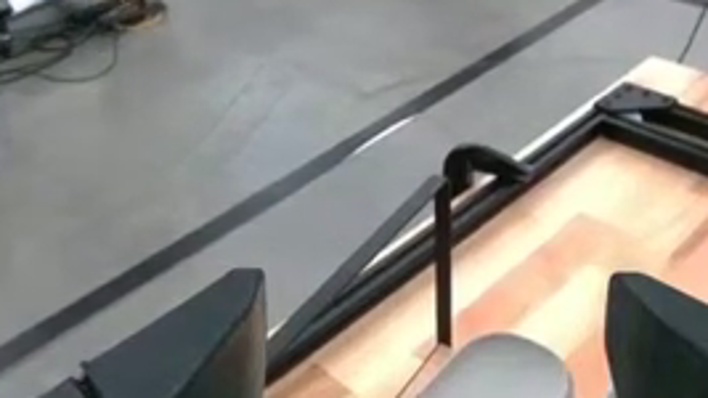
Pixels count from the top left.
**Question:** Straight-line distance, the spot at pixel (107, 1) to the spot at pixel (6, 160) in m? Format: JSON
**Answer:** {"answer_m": 0.9}

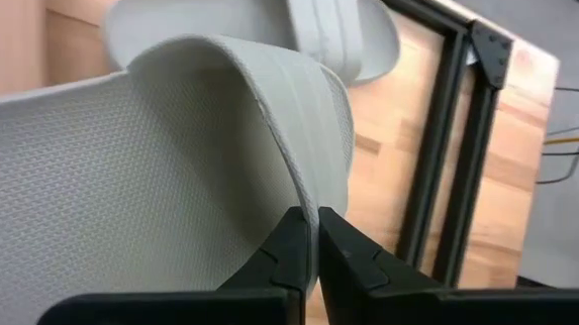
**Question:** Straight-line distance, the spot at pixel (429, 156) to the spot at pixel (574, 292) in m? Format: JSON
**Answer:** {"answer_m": 0.3}

